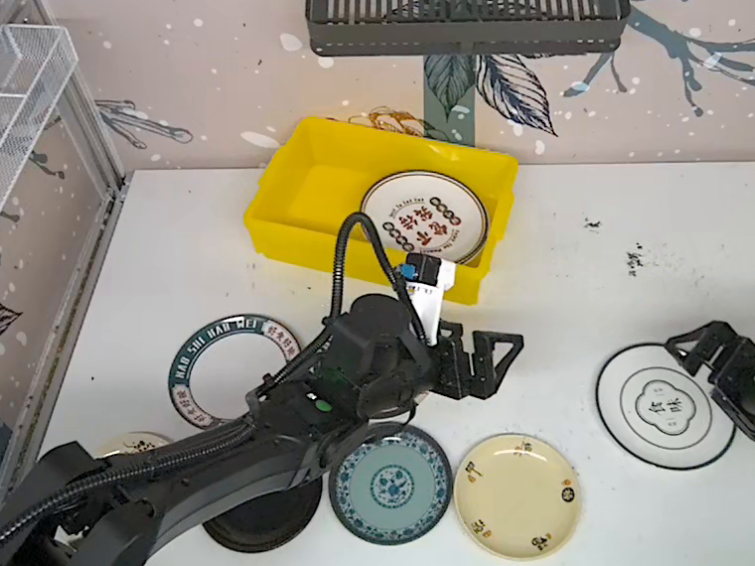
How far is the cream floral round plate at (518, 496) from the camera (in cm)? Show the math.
Opposite edges: (472, 541), (563, 450)
Real size ≈ 15.8 cm
Size in the image = √((563 − 472)² + (541 − 450)²) = 129 px
Focal length ≈ 720 px
Depth = focal length × real size / size in the image = 720 × 15.8 / 129 = 88.2 cm
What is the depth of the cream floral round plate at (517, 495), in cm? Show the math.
Opposite edges: (473, 451), (561, 539)
Real size ≈ 14.3 cm
Size in the image = √((561 − 473)² + (539 − 451)²) = 124 px
Depth = focal length × real size / size in the image = 720 × 14.3 / 124 = 83.0 cm
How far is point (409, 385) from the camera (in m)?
0.72
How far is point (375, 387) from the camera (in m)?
0.69
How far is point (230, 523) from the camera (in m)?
0.85
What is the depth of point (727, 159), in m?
1.28
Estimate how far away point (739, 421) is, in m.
0.79
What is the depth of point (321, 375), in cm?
67.4
